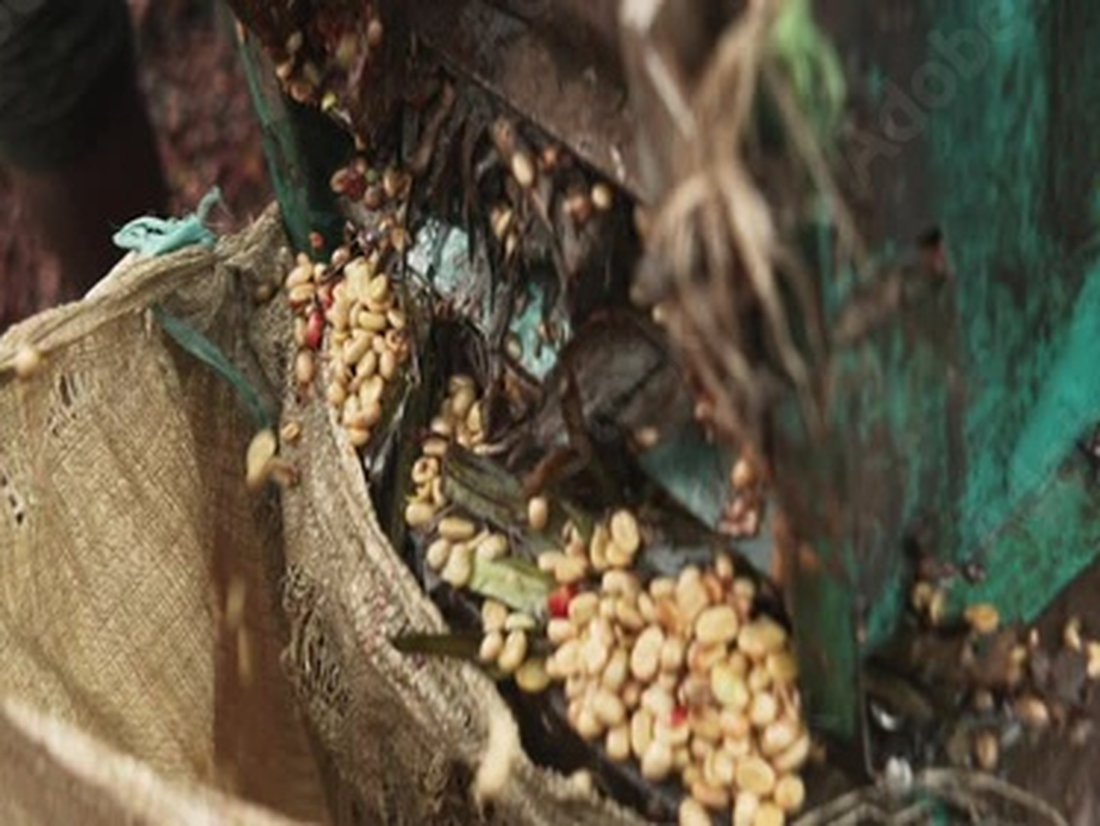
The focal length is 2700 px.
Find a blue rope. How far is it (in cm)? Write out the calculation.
Pixel: (169, 230)
Edge pixels: (116, 245), (219, 201)
Span in pixels = sqrt((219 - 116)^2 + (245 - 201)^2) = 112 px
Actual span: about 5.5 cm
Distance = focal length * actual span / span in pixels = 2700 * 5.5 / 112 = 132.6 cm
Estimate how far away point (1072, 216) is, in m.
1.056
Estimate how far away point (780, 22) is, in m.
0.865
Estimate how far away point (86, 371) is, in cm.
127.7
